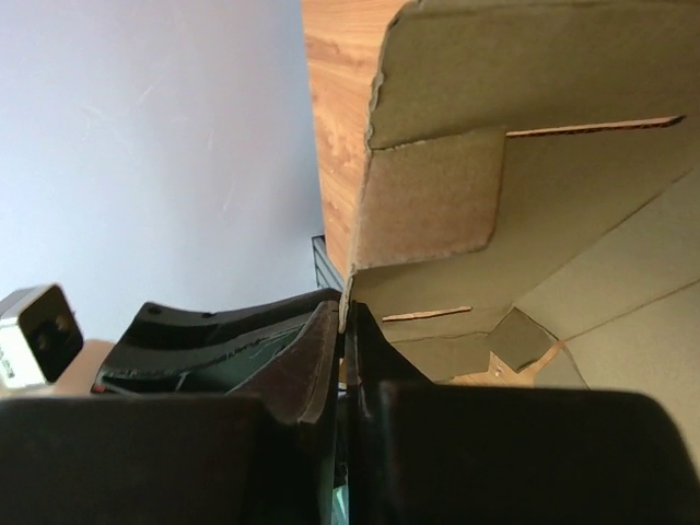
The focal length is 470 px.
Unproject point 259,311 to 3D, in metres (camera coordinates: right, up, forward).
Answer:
(-0.051, -0.028, 0.265)

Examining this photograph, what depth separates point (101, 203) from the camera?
0.560 m

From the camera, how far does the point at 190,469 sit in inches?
1.21

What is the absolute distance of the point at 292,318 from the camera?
252 millimetres

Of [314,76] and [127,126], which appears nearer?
[314,76]

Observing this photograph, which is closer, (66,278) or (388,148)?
(388,148)

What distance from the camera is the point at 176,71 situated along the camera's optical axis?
52.4 cm

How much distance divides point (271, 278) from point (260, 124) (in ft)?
0.722

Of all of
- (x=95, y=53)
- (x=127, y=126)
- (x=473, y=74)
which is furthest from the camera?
(x=127, y=126)

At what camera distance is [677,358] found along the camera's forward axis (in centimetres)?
13.7

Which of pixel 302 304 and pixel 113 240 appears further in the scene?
pixel 113 240

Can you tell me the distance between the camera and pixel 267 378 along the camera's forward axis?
0.087 meters

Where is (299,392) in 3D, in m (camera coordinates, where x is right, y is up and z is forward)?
(-0.009, -0.022, 0.079)

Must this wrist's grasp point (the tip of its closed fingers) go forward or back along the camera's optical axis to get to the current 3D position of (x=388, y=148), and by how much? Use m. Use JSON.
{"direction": "back", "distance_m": 0.070}

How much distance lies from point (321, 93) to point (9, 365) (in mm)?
372

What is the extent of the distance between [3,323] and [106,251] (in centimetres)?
40.2

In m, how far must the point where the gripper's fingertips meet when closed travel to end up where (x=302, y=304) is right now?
0.112

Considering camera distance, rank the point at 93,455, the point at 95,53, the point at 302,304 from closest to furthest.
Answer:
the point at 93,455 < the point at 302,304 < the point at 95,53

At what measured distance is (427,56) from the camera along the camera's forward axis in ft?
0.209

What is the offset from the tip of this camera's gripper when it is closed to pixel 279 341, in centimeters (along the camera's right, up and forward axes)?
(-2.8, -2.4, 9.2)

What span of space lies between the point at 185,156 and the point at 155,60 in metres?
0.111

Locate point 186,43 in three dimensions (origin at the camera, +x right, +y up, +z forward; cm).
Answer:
(-18.2, 24.4, 51.4)

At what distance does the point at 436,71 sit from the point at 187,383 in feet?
0.700

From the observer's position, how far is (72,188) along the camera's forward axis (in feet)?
1.780

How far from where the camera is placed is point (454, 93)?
2.79 inches

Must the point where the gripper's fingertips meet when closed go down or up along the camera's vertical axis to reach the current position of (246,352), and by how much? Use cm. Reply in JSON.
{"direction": "down", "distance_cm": 2.9}

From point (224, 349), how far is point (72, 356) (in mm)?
85
